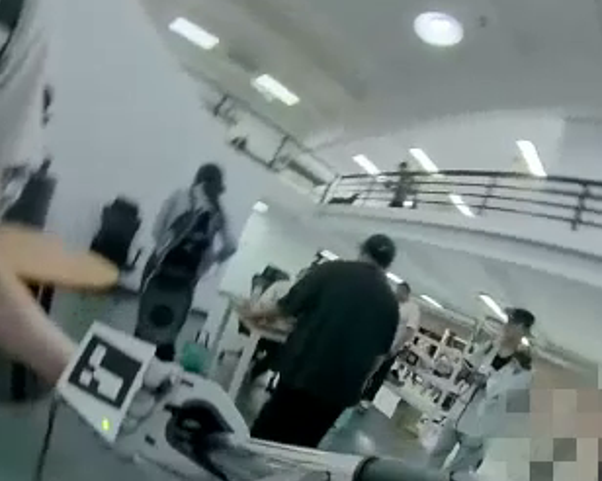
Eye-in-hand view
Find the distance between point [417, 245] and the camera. ~444.8cm
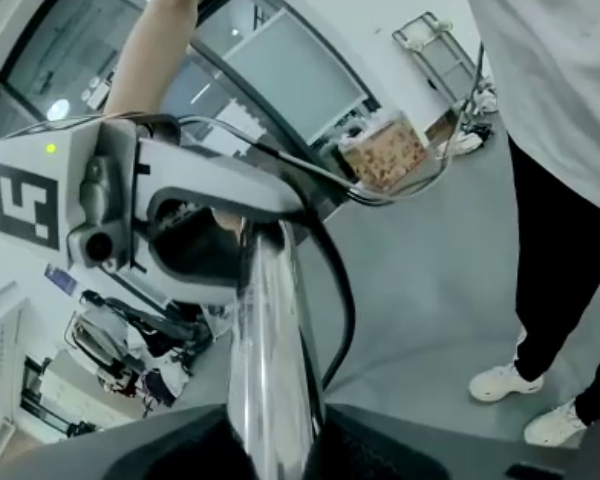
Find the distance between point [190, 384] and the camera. ~209.0cm
